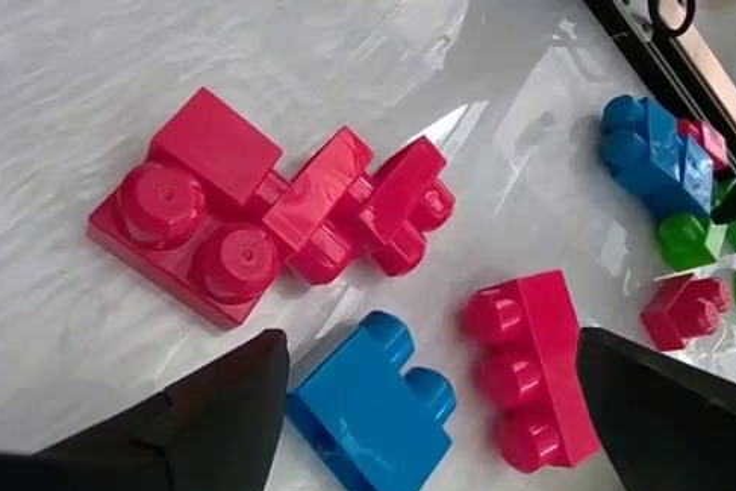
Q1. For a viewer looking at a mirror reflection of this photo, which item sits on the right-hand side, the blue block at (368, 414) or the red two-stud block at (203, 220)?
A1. the red two-stud block

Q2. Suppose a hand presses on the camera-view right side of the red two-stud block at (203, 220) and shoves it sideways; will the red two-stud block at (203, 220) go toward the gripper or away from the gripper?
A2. away from the gripper

